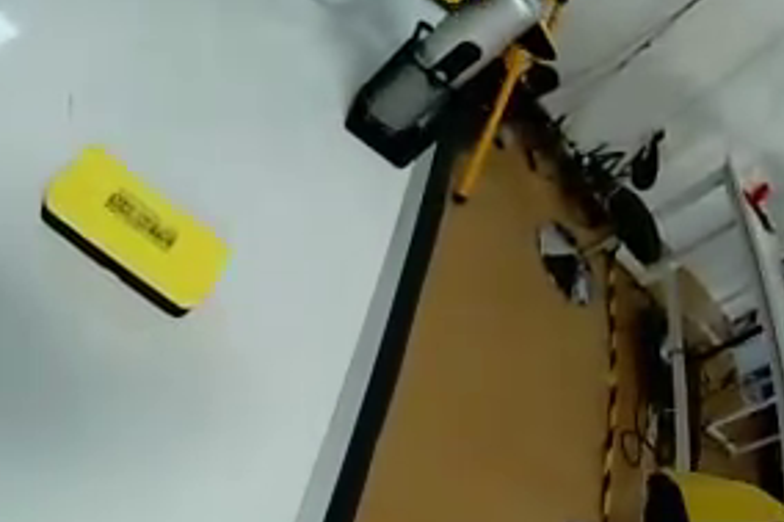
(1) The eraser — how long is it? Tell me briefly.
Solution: The longest visible dimension of the eraser is 0.112 m.
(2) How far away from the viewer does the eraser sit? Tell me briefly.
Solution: Relative to the camera, the eraser sits at a depth of 0.318 m.
